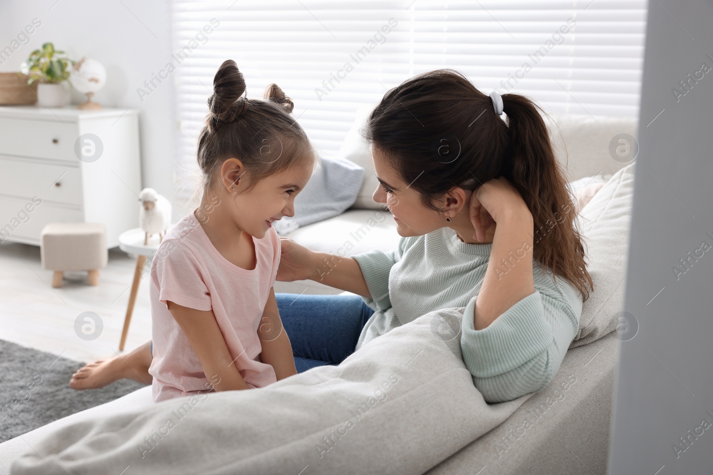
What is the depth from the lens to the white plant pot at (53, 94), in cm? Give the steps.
Edge pixels: (37, 94), (70, 94)
True size across the line of sight ~ 19.4 cm
Size in the image = 70 - 37 = 33 px
Focal length ~ 580 px
Distance = focal length * true size / size in the image = 580 * 19.4 / 33 = 341.0 cm
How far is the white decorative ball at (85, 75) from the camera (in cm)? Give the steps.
Edge pixels: (69, 77), (106, 77)
True size across the line of sight ~ 21.7 cm
Size in the image = 106 - 69 = 37 px
Distance = focal length * true size / size in the image = 580 * 21.7 / 37 = 340.2 cm
